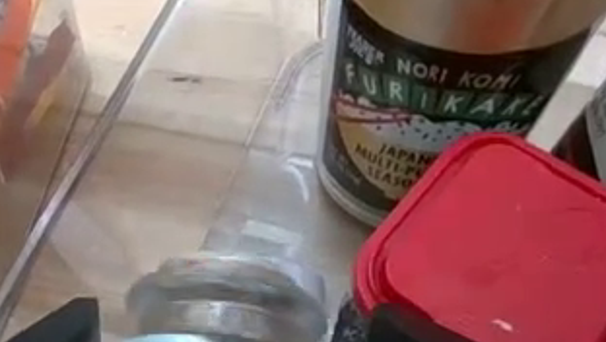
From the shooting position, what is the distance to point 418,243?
118 mm

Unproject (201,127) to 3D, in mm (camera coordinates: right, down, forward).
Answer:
(-38, -16, 233)

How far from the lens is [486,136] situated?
129mm

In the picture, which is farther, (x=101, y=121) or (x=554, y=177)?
(x=101, y=121)

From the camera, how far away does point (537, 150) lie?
0.129 meters

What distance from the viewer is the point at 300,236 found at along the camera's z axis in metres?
0.210

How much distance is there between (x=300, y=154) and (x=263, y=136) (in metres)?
0.015

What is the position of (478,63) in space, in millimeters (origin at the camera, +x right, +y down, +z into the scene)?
(34, -21, 135)

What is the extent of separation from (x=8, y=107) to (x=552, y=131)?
198 millimetres

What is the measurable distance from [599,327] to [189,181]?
142 mm

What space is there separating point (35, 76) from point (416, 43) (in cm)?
17.2

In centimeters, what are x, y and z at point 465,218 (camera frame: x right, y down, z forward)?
(2.8, 0.9, 12.1)

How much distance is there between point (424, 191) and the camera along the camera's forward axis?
0.122m

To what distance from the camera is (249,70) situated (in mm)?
246

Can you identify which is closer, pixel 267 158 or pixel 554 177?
pixel 554 177

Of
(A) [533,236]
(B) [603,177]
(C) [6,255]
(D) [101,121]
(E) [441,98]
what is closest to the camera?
(A) [533,236]

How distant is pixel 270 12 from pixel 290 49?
0.83 inches

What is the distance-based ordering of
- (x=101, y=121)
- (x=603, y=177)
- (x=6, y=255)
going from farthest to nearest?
(x=101, y=121)
(x=6, y=255)
(x=603, y=177)

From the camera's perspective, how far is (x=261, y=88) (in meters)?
0.242

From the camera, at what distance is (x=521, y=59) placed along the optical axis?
135 mm

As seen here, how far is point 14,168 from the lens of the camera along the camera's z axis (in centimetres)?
22.2

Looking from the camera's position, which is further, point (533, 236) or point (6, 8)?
point (6, 8)

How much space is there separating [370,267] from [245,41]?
0.157 metres
